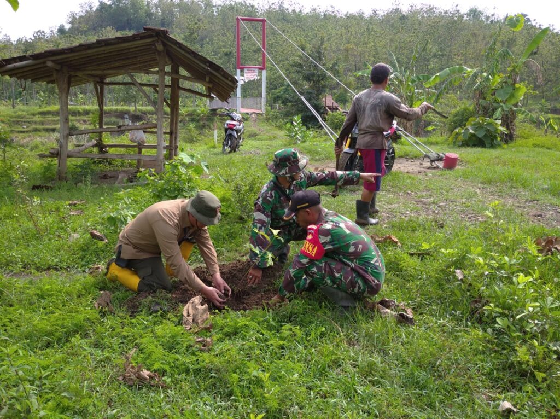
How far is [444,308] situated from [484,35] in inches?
1810

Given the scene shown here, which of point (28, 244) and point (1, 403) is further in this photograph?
point (28, 244)

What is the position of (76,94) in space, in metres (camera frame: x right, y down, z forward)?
(-18.53, -10.50, 37.44)

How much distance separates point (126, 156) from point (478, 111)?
11.6m

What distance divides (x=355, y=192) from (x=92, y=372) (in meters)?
5.48

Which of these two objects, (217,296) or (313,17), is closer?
(217,296)

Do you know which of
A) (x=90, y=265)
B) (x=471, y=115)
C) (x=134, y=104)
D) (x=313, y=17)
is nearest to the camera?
(x=90, y=265)

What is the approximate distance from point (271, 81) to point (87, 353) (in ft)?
114

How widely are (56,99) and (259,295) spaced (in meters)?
39.2

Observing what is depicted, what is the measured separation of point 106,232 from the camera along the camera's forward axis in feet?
16.6

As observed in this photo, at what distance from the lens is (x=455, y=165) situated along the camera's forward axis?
945 centimetres

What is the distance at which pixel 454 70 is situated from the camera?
42.0 feet

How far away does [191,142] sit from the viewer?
18.4 metres

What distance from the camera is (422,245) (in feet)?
13.9

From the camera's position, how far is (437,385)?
8.55 ft

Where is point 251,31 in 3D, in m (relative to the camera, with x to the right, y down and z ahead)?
(-3.63, -22.94, 52.91)

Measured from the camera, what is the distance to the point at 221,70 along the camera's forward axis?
772 centimetres

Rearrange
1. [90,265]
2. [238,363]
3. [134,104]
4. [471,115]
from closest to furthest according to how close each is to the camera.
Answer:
[238,363] < [90,265] < [471,115] < [134,104]

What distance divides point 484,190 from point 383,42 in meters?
36.7

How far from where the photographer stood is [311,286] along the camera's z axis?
376 centimetres

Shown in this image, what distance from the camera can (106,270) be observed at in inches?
162

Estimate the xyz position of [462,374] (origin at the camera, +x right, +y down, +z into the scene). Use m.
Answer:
(1.19, 1.08, 2.68)

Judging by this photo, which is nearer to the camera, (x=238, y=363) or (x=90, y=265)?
(x=238, y=363)
